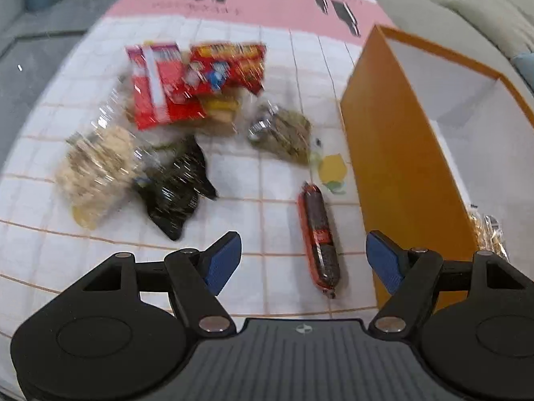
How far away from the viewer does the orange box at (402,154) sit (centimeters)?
22.3cm
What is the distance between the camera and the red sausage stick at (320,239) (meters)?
0.230m
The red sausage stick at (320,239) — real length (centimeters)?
9.8cm
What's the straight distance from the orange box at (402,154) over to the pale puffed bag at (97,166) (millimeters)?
246mm
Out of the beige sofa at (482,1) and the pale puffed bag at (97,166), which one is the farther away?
the beige sofa
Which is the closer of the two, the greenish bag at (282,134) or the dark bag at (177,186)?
the dark bag
